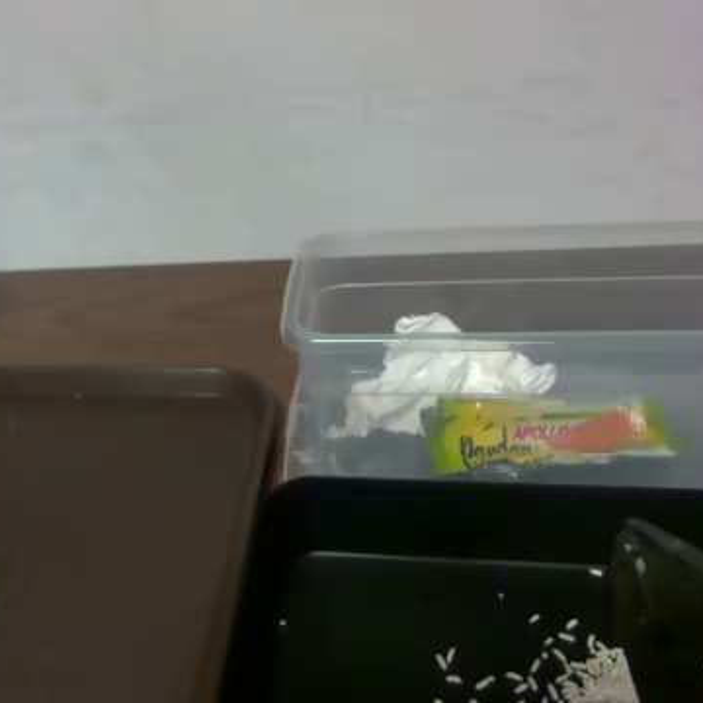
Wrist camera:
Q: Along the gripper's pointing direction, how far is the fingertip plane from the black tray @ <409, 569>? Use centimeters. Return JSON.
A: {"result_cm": 15.5}
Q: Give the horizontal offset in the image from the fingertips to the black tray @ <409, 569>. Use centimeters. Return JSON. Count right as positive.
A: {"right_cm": 5.8}
